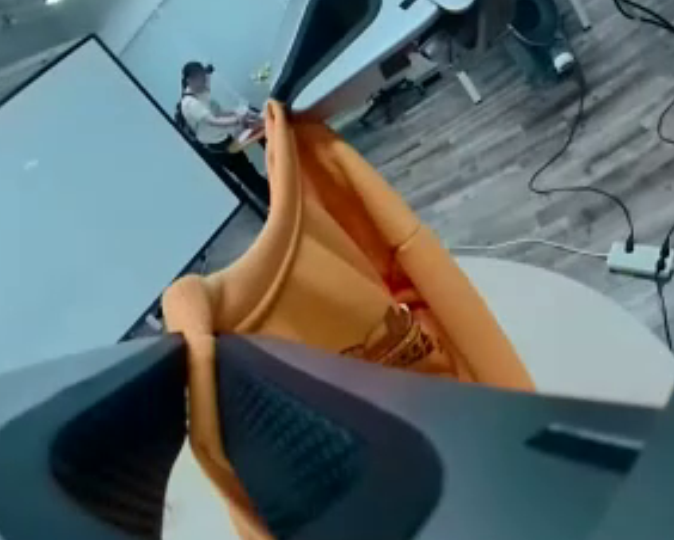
Prompt: Tell me the distance from the viewpoint to the spot at (x=1, y=252). Use a full sentence.
Response: The distance from the camera to the spot at (x=1, y=252) is 80.2 centimetres.

Prompt: Tell me the distance from the viewpoint to the spot at (x=170, y=223). Use a full sentence.
Response: The distance from the camera to the spot at (x=170, y=223) is 118.9 centimetres.

Prompt: Tell me the distance from the viewpoint to the spot at (x=113, y=189). Use a full sentence.
Response: The distance from the camera to the spot at (x=113, y=189) is 102.8 centimetres.

Prompt: Tell me the distance from the viewpoint to the spot at (x=63, y=309). Use a full sentence.
Response: The distance from the camera to the spot at (x=63, y=309) is 96.8 centimetres.

